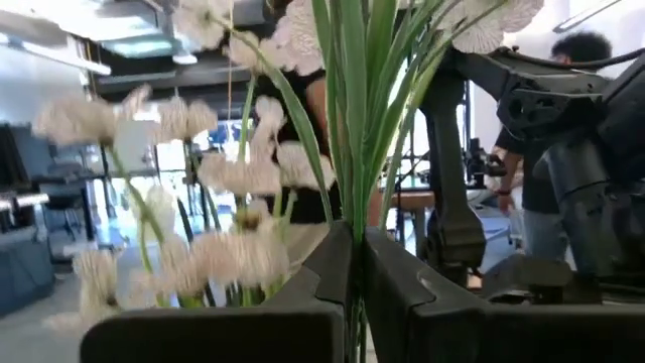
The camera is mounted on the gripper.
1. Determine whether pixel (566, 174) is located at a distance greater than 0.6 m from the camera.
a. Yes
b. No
b.
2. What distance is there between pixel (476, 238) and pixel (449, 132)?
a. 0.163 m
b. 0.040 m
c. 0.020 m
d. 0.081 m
a.
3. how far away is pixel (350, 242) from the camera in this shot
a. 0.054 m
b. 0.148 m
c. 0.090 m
c.
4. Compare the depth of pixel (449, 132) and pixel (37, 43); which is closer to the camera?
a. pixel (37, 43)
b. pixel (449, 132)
b.
